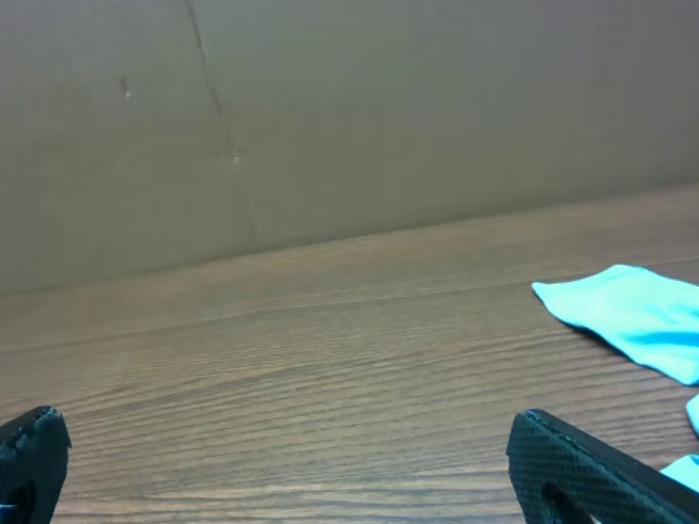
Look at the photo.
1. Tell me whether the blue fabric at (680, 326) is left or right of the end effector.
right
2. How much more must the gripper move forward for its fingers to be level with the blue fabric at (680, 326) in centimeters? Digits only.
21.5
